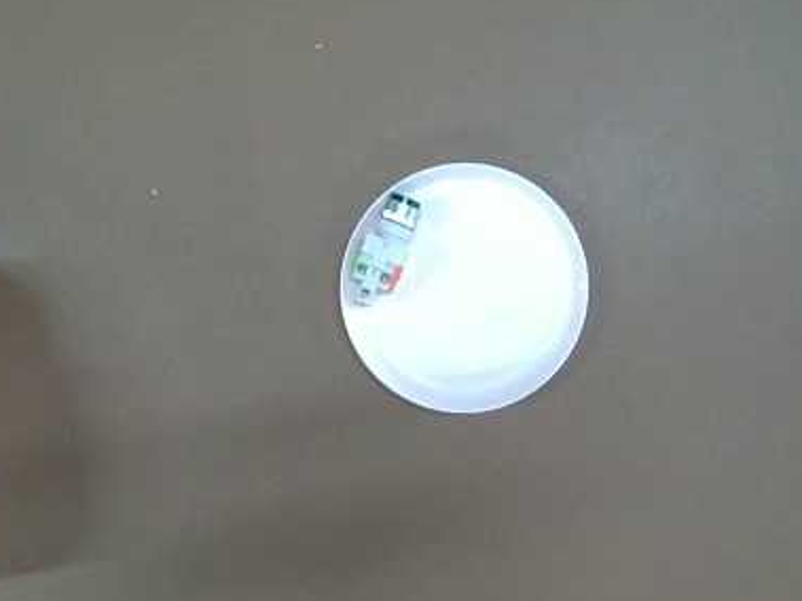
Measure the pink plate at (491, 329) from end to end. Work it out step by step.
Physical size ≈ 18.5 cm
Edges: (464, 164), (464, 413)
Apparent size = 413 − 164 = 249 px
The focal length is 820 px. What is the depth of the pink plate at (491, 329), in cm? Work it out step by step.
Depth = focal length × physical size ÷ apparent size = 820 × 18.5 ÷ 249 = 60.9 cm
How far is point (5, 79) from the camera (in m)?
0.631
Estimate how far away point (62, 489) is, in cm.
67.5
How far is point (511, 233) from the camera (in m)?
0.609
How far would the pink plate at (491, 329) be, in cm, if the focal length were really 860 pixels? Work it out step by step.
Depth = focal length × physical size ÷ apparent size = 860 × 18.5 ÷ 249 = 63.9 cm
